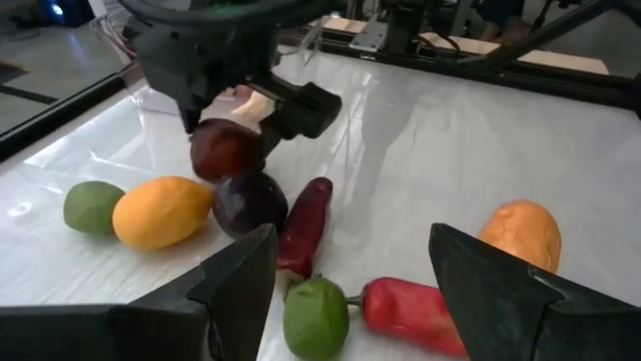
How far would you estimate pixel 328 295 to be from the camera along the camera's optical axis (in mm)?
219

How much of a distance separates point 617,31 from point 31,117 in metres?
3.928

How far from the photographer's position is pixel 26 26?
290.5 cm

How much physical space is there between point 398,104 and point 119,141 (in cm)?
37.5

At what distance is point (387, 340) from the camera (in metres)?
0.241

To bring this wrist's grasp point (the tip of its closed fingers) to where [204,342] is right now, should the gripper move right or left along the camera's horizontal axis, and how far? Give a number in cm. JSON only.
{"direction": "left", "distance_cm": 3.1}

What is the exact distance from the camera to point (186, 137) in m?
0.406

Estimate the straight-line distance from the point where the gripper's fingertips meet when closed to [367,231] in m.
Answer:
0.208

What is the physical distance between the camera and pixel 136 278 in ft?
0.888

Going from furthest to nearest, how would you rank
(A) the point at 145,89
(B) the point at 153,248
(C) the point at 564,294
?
(A) the point at 145,89 > (B) the point at 153,248 > (C) the point at 564,294

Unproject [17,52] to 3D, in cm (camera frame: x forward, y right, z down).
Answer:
(255.3, -242.8, -103.7)

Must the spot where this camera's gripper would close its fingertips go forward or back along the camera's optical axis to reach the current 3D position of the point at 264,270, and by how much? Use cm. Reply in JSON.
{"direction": "back", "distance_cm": 2.0}

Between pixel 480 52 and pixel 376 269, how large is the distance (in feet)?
1.626

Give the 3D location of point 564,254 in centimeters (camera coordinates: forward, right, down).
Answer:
(30.0, 22.5, 6.6)

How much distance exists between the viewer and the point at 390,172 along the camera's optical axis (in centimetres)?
37.3

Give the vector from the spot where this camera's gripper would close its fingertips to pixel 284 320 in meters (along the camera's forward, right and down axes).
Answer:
(0.111, -0.037, 0.074)

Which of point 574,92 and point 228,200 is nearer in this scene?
point 228,200

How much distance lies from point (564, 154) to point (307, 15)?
39.1 centimetres

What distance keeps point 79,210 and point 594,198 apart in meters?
0.514

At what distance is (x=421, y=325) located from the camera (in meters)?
0.222

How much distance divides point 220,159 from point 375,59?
388 mm

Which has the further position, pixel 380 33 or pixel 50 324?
pixel 380 33

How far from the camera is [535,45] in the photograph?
0.498 m

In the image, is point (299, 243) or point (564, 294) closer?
point (564, 294)

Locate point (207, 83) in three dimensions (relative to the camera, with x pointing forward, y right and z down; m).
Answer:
(0.196, -0.070, -0.060)

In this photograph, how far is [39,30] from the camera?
112.73 inches

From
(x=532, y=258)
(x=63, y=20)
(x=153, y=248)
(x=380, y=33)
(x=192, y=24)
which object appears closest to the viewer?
(x=192, y=24)
